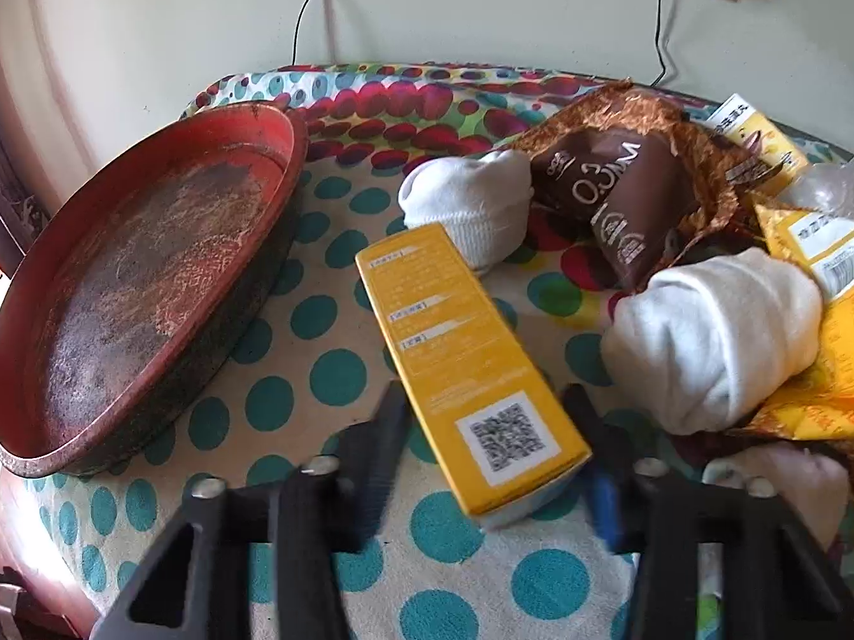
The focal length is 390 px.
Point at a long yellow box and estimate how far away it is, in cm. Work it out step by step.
Position in the image: (453, 330)
Endpoints: (410, 403), (516, 338)
Size in the image = √((516 − 410)² + (403 − 338)²) = 124 px
Real size ≈ 3.0 cm
Distance from the camera = focal length × real size / size in the image = 390 × 3.0 / 124 = 9.4 cm
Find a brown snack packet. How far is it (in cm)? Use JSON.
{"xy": [619, 203], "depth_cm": 15.0}
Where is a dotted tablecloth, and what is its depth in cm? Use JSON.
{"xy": [441, 541], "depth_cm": 10.5}
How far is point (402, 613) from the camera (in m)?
0.088
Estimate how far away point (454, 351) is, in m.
0.092
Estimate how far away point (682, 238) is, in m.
0.146
